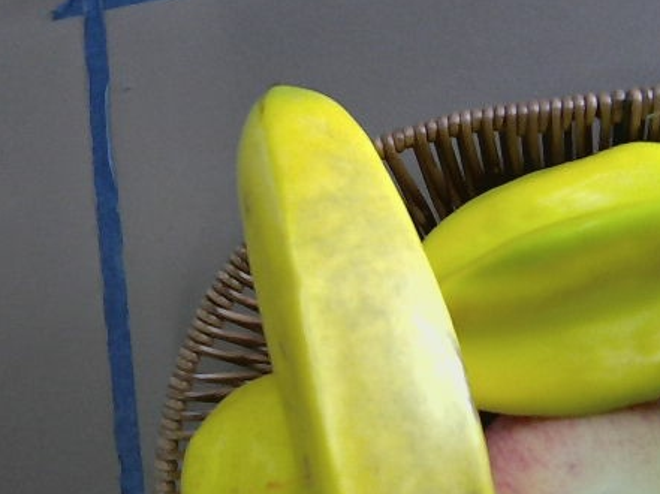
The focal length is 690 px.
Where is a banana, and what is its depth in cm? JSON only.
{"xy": [361, 339], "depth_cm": 13.0}
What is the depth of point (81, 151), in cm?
27.2
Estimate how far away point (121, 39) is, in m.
0.271
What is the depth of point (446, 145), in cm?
20.6
